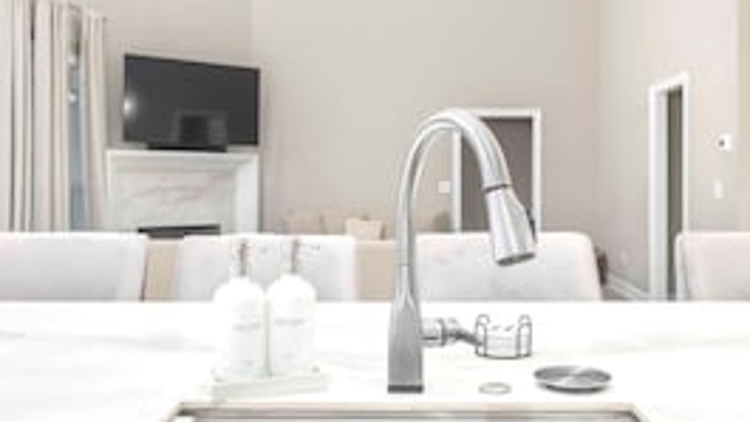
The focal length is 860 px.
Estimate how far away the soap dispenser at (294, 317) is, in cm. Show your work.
Edges: (292, 238), (291, 379)
True size ≈ 18.7 cm
Size in pixels = √((292 − 291)² + (379 − 238)²) = 141 px
Depth = focal length × true size ÷ size in pixels = 860 × 18.7 ÷ 141 = 114.1 cm
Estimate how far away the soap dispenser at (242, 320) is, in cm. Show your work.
Edges: (240, 238), (239, 384)
True size ≈ 18.9 cm
Size in pixels = √((240 − 239)² + (384 − 238)²) = 146 px
Depth = focal length × true size ÷ size in pixels = 860 × 18.9 ÷ 146 = 111.3 cm
